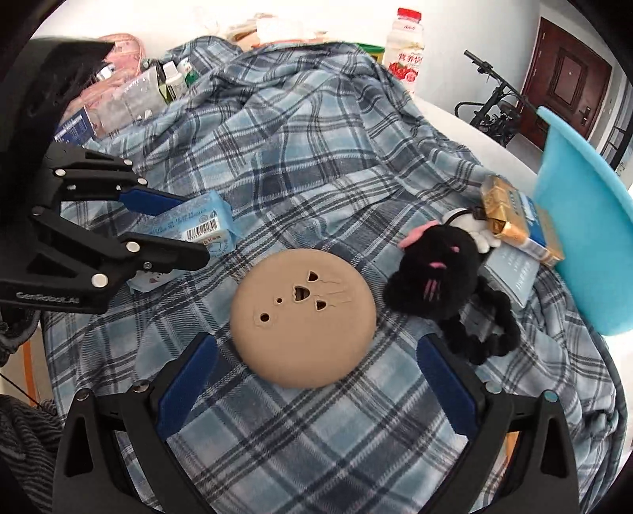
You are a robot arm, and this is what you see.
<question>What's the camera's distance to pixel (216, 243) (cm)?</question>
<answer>13.5</answer>
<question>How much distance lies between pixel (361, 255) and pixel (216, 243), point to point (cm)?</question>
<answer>9.2</answer>
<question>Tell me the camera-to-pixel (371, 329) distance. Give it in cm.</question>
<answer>12.3</answer>
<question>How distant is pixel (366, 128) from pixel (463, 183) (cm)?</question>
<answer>12.2</answer>
